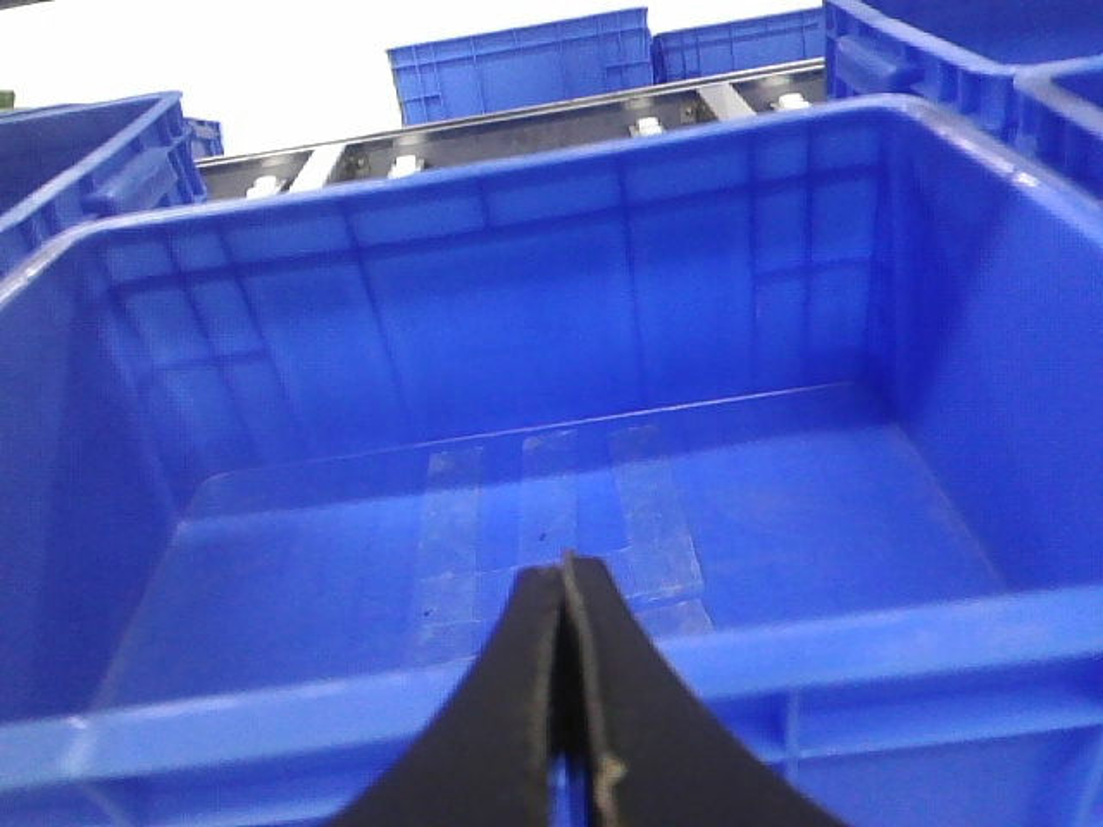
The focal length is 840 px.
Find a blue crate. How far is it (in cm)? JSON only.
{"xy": [588, 55], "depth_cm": 119.7}
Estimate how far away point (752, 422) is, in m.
0.459
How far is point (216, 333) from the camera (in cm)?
44.4
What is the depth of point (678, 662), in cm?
15.4
